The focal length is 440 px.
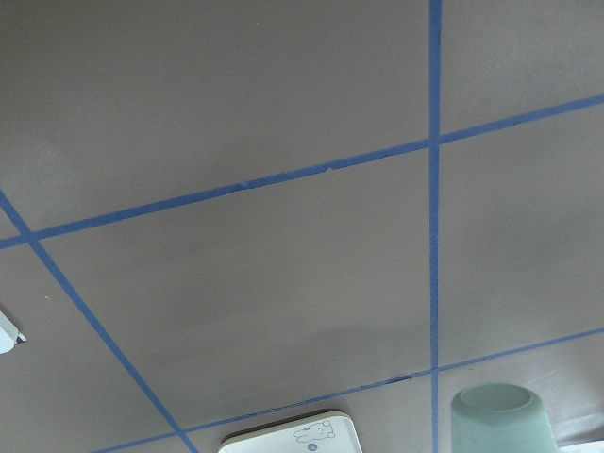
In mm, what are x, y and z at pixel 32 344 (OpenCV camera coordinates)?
(-315, 136, 510)

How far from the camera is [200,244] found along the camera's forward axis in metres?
0.46

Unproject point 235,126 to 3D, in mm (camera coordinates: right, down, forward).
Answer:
(-58, -89, 382)

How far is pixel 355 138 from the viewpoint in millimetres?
404

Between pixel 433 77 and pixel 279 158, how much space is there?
0.498 feet

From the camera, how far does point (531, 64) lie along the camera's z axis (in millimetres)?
384

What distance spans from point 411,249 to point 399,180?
97mm

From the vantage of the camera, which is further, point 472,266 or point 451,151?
point 472,266

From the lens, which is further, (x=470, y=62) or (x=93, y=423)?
(x=93, y=423)

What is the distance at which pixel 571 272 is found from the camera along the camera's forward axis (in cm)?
56.1

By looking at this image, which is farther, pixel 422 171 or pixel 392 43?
pixel 422 171

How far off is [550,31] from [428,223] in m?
0.21

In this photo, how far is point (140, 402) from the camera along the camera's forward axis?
1.987ft

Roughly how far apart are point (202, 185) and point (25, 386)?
14.95 inches

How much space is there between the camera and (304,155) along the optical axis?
1.339 ft

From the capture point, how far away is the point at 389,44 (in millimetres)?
358

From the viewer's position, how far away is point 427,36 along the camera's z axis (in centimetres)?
35.7

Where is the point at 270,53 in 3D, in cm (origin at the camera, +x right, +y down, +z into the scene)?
(-2.5, -14.0, 34.9)

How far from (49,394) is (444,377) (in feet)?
1.83

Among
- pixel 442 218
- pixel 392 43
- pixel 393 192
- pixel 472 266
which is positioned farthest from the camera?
pixel 472 266

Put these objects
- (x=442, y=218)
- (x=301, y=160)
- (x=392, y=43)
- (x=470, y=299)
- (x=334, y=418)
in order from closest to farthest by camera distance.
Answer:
(x=392, y=43) → (x=301, y=160) → (x=442, y=218) → (x=470, y=299) → (x=334, y=418)

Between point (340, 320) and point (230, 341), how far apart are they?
0.462 feet

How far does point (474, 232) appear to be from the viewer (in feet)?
1.63
